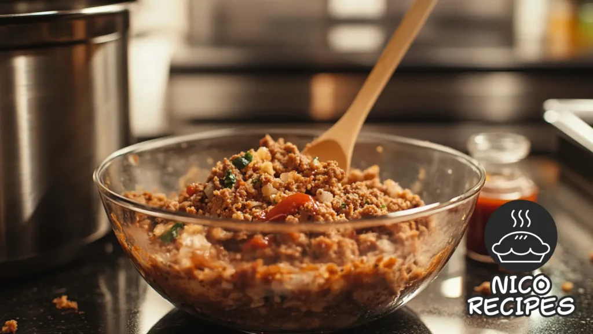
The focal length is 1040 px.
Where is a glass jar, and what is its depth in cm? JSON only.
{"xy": [497, 182], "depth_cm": 83.6}
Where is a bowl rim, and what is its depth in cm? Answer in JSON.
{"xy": [285, 228], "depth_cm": 62.6}
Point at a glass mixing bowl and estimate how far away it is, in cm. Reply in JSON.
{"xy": [292, 280], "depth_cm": 64.9}
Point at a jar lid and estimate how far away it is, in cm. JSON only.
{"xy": [498, 147], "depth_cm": 85.1}
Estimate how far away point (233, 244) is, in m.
0.644
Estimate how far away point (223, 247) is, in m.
0.648
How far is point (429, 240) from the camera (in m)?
0.675
